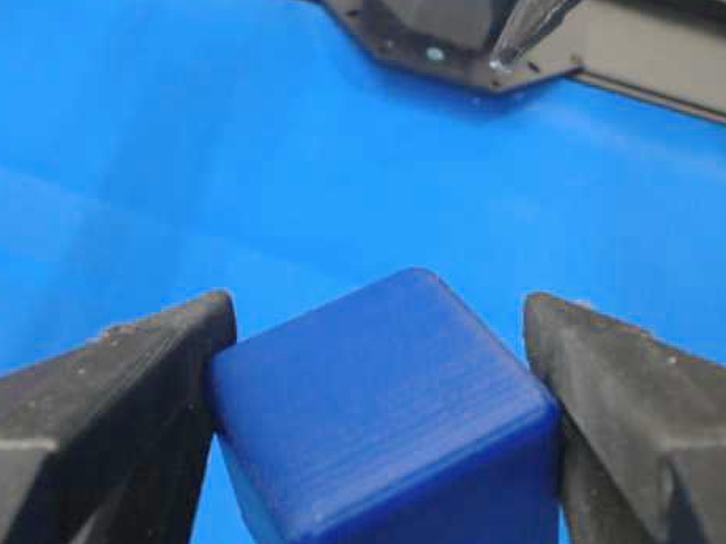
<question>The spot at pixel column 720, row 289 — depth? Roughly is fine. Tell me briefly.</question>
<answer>Maybe 63 cm.</answer>
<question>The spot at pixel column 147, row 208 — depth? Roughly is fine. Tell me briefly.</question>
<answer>Maybe 56 cm.</answer>
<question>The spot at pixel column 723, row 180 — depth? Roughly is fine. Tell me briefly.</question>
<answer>Maybe 70 cm.</answer>
